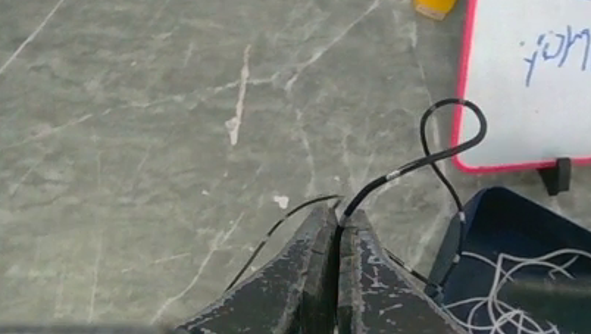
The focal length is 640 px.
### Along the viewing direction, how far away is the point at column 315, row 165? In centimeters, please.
56.0 cm or so.

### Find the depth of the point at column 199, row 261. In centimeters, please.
It's about 51.1 cm away.

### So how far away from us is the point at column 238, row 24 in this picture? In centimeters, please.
About 60.9 cm from the camera.

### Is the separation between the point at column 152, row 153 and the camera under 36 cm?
nope

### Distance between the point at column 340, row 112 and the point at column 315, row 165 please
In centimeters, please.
I get 6.0 cm.

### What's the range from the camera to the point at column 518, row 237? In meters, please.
Its depth is about 0.556 m.

